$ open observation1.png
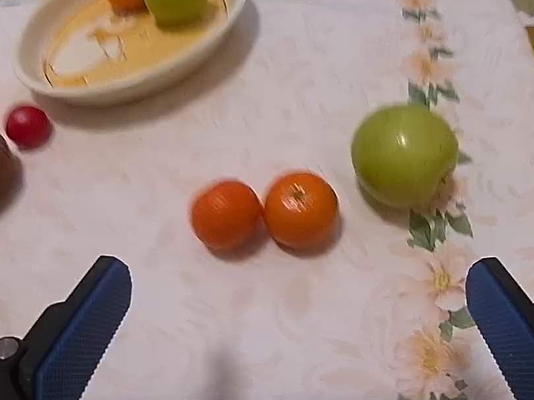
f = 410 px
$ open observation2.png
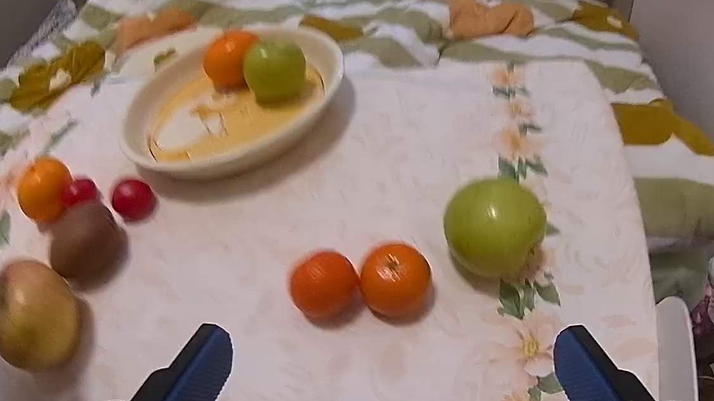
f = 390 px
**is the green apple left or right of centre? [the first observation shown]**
right

